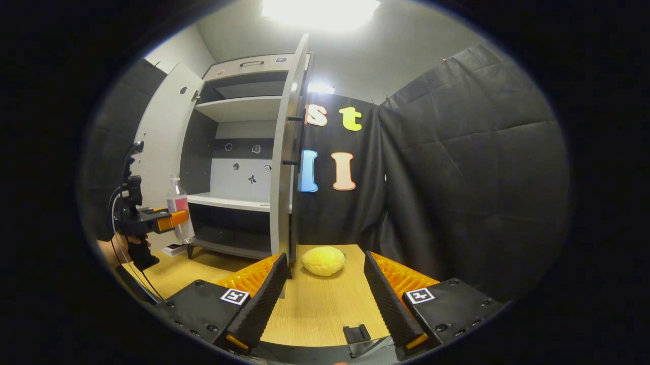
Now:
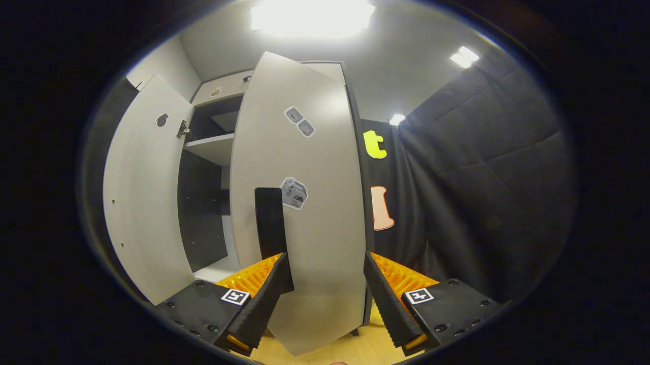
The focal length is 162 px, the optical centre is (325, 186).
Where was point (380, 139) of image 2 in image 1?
[358, 114]
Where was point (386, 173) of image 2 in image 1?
[357, 143]
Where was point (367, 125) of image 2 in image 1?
[349, 103]
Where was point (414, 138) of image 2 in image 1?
[388, 116]
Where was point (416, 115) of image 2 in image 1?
[394, 98]
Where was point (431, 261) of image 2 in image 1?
[387, 230]
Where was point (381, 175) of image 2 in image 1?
[351, 144]
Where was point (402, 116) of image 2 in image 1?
[384, 98]
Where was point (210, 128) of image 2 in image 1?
[214, 95]
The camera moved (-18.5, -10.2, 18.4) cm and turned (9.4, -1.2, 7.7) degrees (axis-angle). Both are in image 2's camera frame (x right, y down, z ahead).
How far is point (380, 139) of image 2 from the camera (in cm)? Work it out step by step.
Same point in image 1: (358, 114)
Lens distortion: too large to triangulate
Depth by eye ≈ 110.2 cm
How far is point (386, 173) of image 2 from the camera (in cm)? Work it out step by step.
Same point in image 1: (357, 143)
Lens distortion: too large to triangulate
Depth by eye ≈ 102.0 cm
